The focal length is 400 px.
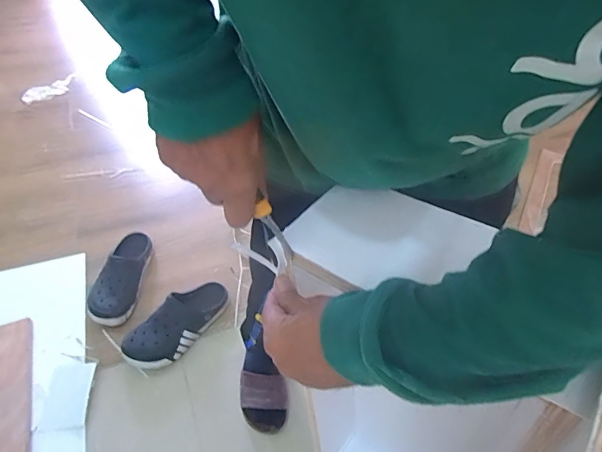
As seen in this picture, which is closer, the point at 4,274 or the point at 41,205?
the point at 4,274

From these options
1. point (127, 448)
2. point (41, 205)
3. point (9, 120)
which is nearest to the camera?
point (127, 448)

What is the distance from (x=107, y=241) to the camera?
1.166 m

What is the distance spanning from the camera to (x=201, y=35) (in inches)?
10.55

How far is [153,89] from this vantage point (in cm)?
26.6

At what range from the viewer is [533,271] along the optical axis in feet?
0.701

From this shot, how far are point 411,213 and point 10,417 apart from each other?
0.927 meters

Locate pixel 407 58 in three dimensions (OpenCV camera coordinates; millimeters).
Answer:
(51, -79, 190)

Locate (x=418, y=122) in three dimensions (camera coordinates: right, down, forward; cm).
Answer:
(6.9, -6.1, 23.6)

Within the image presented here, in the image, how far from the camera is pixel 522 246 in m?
0.235

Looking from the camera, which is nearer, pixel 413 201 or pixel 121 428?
pixel 413 201

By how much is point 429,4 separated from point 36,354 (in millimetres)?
1087

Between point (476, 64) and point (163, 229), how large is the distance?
1.124 m

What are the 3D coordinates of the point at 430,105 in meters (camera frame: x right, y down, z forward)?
(0.070, -0.065, 0.218)

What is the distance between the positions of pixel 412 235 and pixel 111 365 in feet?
2.758

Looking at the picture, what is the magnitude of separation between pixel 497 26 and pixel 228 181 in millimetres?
205

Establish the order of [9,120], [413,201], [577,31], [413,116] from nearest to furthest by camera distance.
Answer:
1. [577,31]
2. [413,116]
3. [413,201]
4. [9,120]

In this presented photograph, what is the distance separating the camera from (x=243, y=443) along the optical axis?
85.6 centimetres

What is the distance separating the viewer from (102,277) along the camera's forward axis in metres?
1.016

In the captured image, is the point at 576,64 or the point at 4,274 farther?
the point at 4,274

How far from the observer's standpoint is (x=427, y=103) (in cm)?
21.7

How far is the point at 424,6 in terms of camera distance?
6.46 inches

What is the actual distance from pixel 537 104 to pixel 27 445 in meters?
1.025
